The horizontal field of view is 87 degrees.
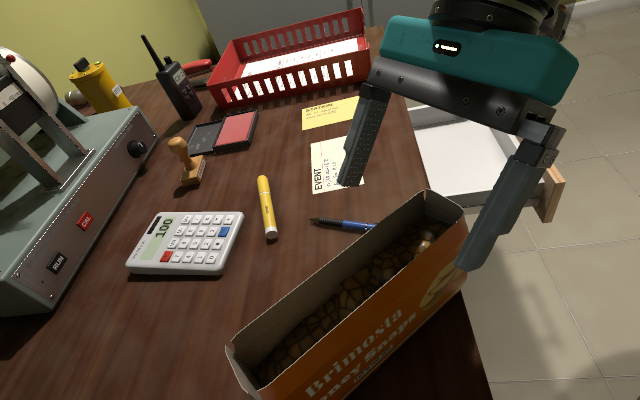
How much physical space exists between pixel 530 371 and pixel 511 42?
1036 millimetres

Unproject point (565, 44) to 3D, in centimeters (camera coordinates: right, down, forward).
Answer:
(144.5, -91.5, 200.4)

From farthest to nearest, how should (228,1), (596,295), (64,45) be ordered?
(228,1), (64,45), (596,295)

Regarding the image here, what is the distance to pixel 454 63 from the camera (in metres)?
0.20

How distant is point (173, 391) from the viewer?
0.34 metres

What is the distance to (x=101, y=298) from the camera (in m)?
0.45

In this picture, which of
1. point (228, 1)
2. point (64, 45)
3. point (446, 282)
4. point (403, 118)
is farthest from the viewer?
point (228, 1)

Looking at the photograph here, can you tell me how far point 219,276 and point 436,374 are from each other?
27.1cm

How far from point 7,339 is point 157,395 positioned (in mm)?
262

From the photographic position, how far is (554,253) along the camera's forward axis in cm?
113.3

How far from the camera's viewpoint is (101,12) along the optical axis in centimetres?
141.2

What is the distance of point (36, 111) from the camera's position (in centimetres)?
48.9

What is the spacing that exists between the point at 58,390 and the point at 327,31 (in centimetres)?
180.2

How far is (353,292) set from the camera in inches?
11.58

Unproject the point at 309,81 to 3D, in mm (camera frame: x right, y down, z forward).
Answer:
(-22, -244, 700)

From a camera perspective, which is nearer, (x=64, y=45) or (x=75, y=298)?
(x=75, y=298)

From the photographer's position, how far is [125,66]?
4.941 ft

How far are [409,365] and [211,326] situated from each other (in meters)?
0.22

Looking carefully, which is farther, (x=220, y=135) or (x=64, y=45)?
(x=64, y=45)

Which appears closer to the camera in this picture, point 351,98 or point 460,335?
point 460,335

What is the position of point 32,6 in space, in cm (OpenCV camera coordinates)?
(-94.1, -63.4, 111.4)

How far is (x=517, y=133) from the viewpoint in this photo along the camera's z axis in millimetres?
182

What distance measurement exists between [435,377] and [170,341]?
11.11 inches
